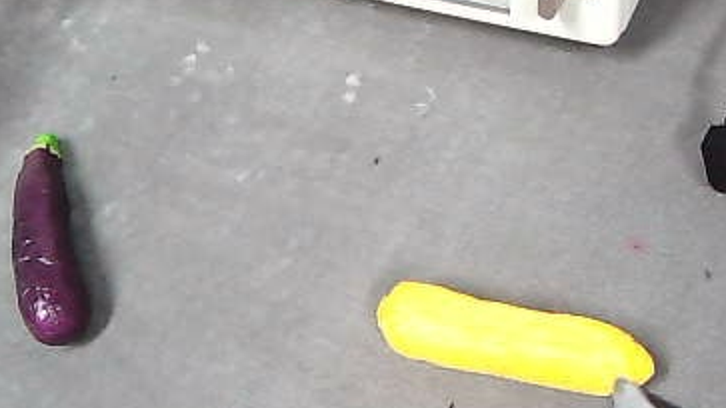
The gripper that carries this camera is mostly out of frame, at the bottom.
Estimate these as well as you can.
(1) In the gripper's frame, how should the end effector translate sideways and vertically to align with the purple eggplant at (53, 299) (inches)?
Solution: Left: 5.5 in and down: 6.0 in.
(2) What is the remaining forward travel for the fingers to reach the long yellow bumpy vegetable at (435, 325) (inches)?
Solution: 11.2 in.
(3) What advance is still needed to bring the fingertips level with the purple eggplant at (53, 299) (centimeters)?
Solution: 35.1 cm.
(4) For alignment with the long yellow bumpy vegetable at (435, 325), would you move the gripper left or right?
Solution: Right.
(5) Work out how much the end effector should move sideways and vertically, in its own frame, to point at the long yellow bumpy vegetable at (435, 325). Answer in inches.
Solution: Right: 2.7 in and down: 5.3 in.
